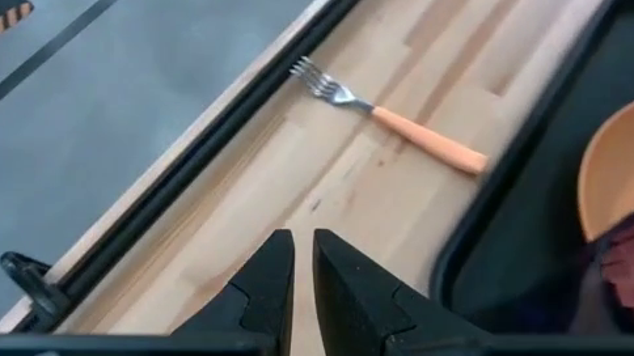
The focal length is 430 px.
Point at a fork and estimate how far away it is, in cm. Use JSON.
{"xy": [449, 151], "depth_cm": 38.1}
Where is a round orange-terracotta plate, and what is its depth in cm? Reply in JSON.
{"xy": [633, 161], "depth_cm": 35.6}
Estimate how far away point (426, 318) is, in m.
0.063
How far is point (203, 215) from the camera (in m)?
0.389
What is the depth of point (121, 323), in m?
0.355
